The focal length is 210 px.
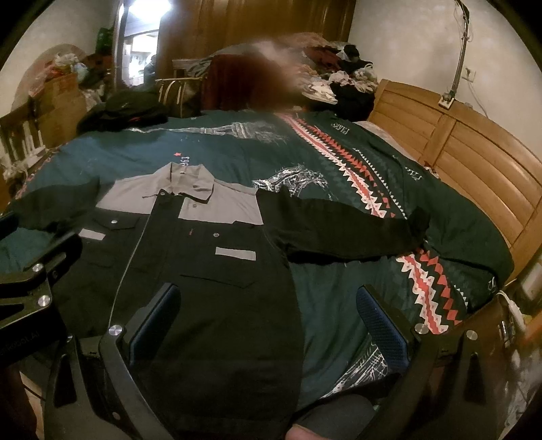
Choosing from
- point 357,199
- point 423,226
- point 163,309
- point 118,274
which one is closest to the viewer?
point 163,309

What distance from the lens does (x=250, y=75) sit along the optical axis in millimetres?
1241

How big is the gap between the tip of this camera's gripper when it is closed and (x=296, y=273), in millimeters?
257

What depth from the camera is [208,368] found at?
8.84 inches

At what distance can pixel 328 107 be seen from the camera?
130.0cm

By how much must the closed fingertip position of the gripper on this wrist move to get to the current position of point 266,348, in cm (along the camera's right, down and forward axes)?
(-0.5, 13.9, 13.3)

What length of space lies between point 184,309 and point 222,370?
11.1 cm

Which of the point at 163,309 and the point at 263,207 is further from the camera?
the point at 263,207

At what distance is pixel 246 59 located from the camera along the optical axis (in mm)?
1168

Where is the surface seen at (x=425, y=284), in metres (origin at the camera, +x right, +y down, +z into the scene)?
(0.341, 0.127, 0.349)

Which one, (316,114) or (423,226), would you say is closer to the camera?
(423,226)

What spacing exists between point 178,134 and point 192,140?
118 mm

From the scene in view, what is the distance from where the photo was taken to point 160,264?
1.102 feet

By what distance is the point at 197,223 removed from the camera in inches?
17.27

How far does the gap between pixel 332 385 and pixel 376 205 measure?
515mm

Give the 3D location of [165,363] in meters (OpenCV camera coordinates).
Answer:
(-0.142, 0.187, 0.214)

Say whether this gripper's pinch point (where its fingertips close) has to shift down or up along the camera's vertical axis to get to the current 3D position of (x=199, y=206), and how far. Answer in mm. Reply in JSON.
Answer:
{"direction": "up", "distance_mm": 85}

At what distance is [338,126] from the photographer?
1.09 metres

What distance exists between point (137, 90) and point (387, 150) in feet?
4.30

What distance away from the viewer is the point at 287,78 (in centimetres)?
135.6

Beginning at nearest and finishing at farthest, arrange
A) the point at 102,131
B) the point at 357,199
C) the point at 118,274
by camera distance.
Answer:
1. the point at 118,274
2. the point at 357,199
3. the point at 102,131

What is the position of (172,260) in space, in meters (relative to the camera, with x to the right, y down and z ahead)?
(-0.176, 0.063, 0.347)

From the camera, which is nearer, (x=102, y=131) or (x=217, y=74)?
(x=102, y=131)

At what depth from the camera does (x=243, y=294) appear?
328mm

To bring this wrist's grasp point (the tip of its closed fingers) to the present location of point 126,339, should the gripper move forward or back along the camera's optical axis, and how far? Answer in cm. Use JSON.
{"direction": "back", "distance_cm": 7.1}

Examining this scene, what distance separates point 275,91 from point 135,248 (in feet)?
4.86

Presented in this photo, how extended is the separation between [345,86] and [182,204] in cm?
146.9
